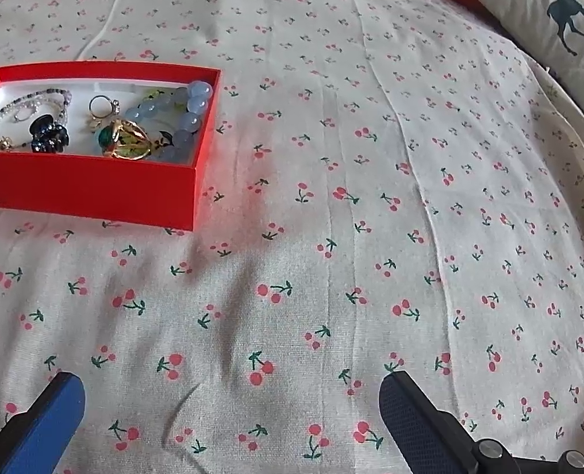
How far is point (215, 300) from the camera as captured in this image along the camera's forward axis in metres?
0.183

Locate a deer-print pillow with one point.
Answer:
(569, 29)

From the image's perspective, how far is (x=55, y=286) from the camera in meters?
0.165

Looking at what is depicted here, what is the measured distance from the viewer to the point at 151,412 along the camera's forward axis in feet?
0.470

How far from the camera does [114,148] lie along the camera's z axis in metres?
0.167

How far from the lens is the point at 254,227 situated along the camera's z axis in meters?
0.211

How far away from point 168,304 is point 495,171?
12.56 inches

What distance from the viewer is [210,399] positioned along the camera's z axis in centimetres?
15.4

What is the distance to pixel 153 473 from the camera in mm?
124

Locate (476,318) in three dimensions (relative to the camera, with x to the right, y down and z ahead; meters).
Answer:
(0.128, 0.051, 0.214)

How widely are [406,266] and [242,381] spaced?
0.412ft

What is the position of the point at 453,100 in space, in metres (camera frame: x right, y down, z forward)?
(0.189, -0.158, 0.356)

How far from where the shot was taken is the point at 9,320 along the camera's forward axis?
0.146m

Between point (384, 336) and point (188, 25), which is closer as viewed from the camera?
point (384, 336)

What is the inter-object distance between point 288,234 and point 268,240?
0.043ft

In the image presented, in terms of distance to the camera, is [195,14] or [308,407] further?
[195,14]

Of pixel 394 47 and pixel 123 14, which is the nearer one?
pixel 123 14

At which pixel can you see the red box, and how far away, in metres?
(72, 185), 0.168 metres

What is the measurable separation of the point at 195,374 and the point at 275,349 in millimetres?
43
